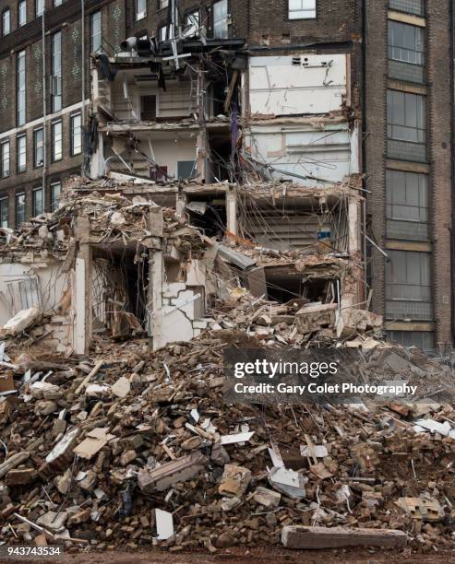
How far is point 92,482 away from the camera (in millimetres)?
8289

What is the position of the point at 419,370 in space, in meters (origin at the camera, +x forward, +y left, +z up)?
(12.59, -3.50, -1.62)

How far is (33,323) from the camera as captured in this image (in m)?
13.9

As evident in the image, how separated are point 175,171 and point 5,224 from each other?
53.8 feet

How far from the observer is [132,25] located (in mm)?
32438

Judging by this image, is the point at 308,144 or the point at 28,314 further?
the point at 308,144

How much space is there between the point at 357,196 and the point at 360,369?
11.2 meters

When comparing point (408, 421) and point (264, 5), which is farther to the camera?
point (264, 5)

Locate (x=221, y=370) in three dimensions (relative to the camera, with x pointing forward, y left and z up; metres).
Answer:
(10.15, 0.08, -1.31)

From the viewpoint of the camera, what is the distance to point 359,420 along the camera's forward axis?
990 centimetres

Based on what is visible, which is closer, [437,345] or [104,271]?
[104,271]

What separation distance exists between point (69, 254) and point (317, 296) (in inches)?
374

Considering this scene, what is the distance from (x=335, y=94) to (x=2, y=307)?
14059 mm

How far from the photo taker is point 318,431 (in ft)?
30.6

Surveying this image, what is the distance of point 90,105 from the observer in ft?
82.7

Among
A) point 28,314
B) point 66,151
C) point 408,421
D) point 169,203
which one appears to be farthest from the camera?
point 66,151

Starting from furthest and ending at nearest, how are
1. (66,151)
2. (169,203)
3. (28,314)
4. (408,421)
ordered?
(66,151)
(169,203)
(28,314)
(408,421)

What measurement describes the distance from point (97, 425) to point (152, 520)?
1793 millimetres

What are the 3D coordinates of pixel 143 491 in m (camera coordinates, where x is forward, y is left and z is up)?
(7.97, 0.97, -2.42)

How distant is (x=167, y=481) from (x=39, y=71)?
33.9 meters

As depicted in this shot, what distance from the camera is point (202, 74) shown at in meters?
24.6

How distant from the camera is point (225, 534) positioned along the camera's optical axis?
24.6 ft

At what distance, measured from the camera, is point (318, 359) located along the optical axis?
36.9 feet
